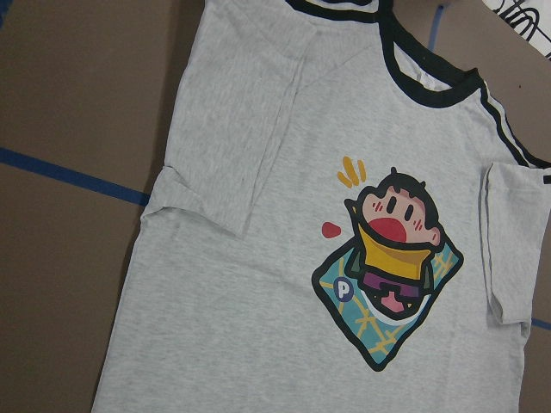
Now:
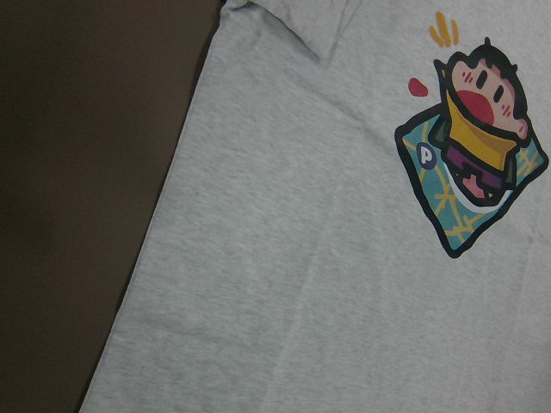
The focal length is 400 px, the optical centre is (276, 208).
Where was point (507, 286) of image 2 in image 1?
[433, 382]
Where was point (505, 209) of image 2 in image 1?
[425, 314]
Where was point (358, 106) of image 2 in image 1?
[275, 263]
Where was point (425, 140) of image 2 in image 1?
[342, 274]
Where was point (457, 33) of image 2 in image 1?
[364, 171]
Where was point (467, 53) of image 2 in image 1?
[376, 185]
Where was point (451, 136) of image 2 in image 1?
[367, 263]
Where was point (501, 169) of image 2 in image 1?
[418, 278]
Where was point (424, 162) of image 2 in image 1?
[341, 296]
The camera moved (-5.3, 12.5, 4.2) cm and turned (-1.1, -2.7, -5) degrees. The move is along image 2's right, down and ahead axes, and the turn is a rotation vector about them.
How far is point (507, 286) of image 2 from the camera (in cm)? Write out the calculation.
In image 1: (433, 382)
Lens distortion: small
Corrected for the turn = (433, 382) rotated by (1.1, 2.7, 5) degrees = (438, 390)
Shift in y = 390 - 286 = 104 px
Pixels from centre = 390 - 208 = 182 px
Depth = (focal length * move down - pixels from centre * move ahead) / shift = (400 * 12.5 - 182 * 4.2) / 104 = (5000 - 764.4) / 104 = 4235.6 / 104 = 40.7 cm
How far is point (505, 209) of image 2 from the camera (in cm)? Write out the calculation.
In image 1: (425, 314)
Lens distortion: small
Corrected for the turn = (425, 314) rotated by (1.1, 2.7, 5) degrees = (436, 321)
Shift in y = 321 - 209 = 112 px
Pixels from centre = 321 - 208 = 113 px
Depth = (focal length * move down - pixels from centre * move ahead) / shift = (400 * 12.5 - 113 * 4.2) / 112 = (5000 - 474.6) / 112 = 4525.4 / 112 = 40.4 cm
